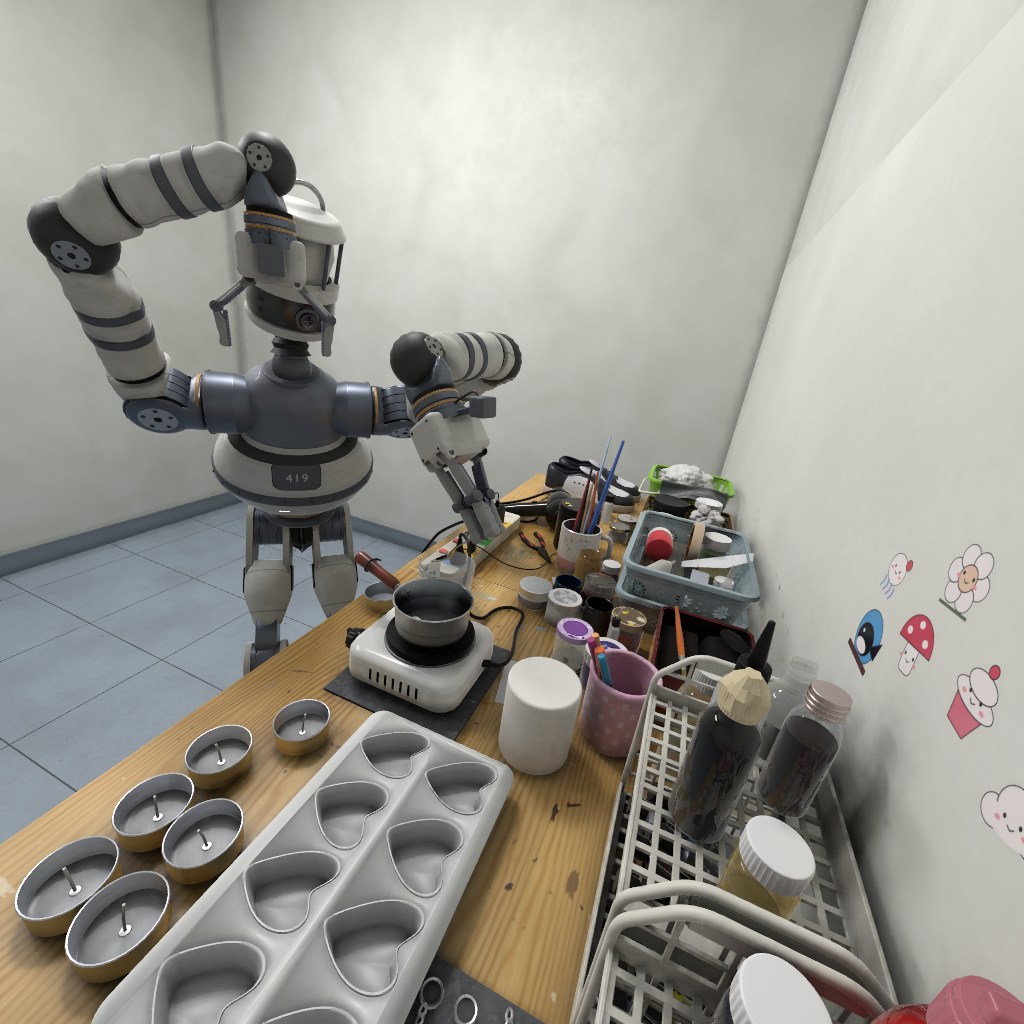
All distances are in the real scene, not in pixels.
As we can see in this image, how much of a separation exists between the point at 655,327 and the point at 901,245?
4.318ft

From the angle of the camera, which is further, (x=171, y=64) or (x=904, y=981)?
(x=171, y=64)

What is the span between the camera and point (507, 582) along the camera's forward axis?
0.868 metres

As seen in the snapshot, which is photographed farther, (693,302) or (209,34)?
(209,34)

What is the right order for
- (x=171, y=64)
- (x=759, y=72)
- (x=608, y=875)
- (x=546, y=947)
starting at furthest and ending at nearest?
(x=171, y=64) → (x=759, y=72) → (x=608, y=875) → (x=546, y=947)

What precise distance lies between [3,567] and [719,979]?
272.0cm

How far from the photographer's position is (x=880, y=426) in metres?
0.442

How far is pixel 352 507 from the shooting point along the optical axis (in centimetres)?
261.9

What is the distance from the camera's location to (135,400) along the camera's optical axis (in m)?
0.780

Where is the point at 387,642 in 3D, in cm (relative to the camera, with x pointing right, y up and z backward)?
(-15.6, -16.4, -57.3)

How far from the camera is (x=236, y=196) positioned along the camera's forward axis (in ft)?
1.954

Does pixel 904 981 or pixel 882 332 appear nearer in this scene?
pixel 904 981

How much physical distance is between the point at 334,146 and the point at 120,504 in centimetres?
194.3

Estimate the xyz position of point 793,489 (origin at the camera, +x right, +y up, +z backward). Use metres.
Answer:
(0.428, 0.034, -0.693)

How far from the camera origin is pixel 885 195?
2.062 feet

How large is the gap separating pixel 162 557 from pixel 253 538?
4.784ft

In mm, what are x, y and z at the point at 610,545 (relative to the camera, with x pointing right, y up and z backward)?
(197, -67, -915)

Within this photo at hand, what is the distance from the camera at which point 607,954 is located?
0.241 meters

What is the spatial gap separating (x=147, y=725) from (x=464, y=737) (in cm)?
133.1

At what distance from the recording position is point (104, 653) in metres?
1.558

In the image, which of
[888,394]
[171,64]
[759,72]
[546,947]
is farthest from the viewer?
[171,64]

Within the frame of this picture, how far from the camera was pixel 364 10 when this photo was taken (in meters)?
1.813

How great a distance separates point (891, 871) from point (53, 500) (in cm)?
278.7
